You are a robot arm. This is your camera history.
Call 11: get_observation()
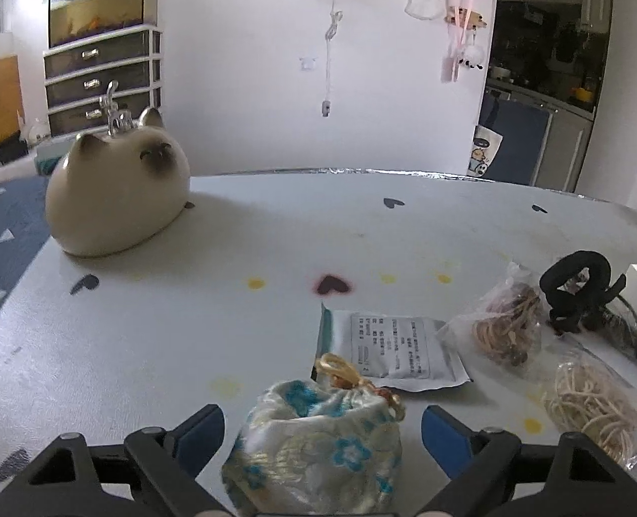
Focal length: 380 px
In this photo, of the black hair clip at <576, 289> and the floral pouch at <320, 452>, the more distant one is the black hair clip.
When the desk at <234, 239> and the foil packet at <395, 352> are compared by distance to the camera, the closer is the foil packet.
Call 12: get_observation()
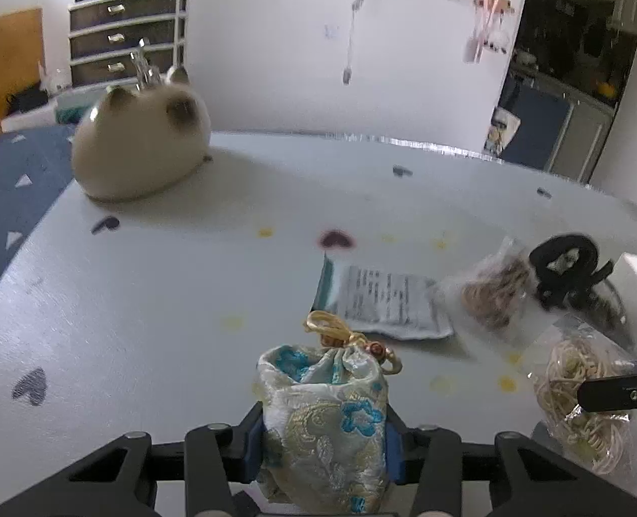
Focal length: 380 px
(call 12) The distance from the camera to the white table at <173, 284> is 26.8 centimetres.
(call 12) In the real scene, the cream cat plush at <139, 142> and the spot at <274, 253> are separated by 18.5 centimetres, point to point.
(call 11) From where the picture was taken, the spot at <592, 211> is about 56.7 centimetres away.
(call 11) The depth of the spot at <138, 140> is 33.3 centimetres.
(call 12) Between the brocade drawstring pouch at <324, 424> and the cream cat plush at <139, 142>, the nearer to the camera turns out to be the brocade drawstring pouch.
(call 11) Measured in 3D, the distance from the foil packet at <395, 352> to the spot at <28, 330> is 29.1 centimetres.
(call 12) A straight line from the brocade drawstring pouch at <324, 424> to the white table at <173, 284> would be 19.3 centimetres long.
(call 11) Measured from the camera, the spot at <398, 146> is 135.2 centimetres away.
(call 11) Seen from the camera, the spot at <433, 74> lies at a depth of 121.1 centimetres.
